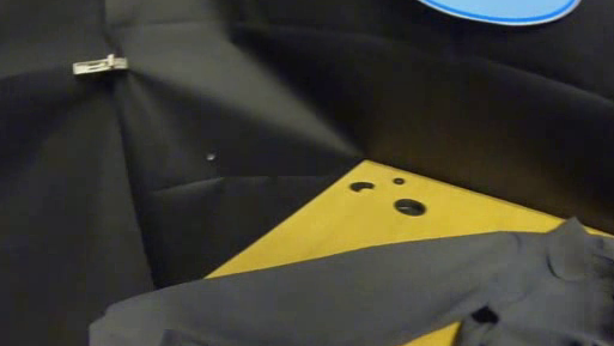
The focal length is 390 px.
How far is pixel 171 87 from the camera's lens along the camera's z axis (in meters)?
0.676

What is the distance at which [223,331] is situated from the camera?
1.088 ft

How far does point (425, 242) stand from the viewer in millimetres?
502

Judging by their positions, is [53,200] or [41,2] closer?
[41,2]

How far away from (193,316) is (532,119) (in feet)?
1.829

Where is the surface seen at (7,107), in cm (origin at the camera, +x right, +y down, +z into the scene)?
(-46.7, -12.9, 46.4)

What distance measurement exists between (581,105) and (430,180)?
0.328m

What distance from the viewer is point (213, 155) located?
0.741m

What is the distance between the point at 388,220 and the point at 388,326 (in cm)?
22.5

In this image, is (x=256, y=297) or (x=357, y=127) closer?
(x=256, y=297)

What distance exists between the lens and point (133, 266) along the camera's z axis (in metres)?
0.729

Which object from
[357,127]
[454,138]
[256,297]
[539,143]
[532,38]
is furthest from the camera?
[357,127]

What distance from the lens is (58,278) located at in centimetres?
58.3

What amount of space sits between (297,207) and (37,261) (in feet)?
1.763

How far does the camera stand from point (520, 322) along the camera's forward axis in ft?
1.090

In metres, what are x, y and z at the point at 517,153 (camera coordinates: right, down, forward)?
(0.352, -0.040, 0.571)

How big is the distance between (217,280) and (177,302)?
57 millimetres

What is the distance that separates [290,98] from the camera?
2.390 feet

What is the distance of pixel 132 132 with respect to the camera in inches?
26.55

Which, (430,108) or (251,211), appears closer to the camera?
(430,108)

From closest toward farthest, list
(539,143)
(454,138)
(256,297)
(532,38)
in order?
1. (256,297)
2. (532,38)
3. (539,143)
4. (454,138)

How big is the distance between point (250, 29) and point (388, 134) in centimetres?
34.2

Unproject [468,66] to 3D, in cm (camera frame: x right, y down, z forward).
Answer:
(24.8, -18.4, 52.7)
